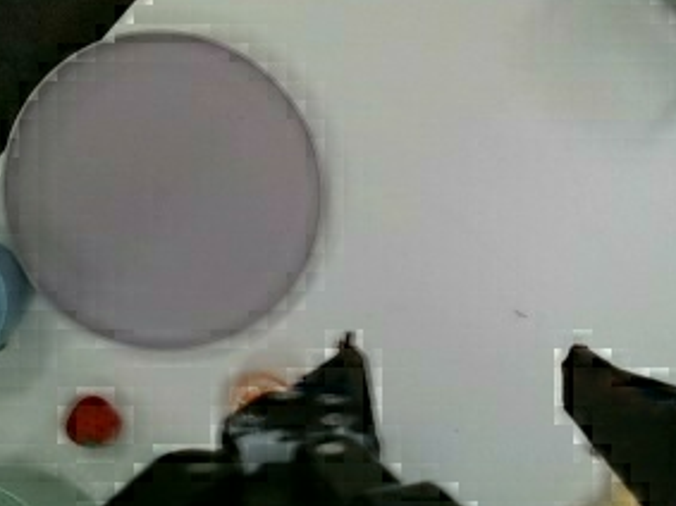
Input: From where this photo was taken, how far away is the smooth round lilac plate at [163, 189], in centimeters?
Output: 54.0 cm
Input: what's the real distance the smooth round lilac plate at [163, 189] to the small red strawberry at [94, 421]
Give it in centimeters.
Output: 17.6 cm
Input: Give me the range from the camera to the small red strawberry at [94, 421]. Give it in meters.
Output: 0.536 m
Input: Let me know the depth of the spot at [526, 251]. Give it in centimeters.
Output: 55.7 cm
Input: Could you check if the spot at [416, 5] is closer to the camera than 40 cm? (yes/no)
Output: No
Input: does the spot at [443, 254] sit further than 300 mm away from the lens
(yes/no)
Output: Yes
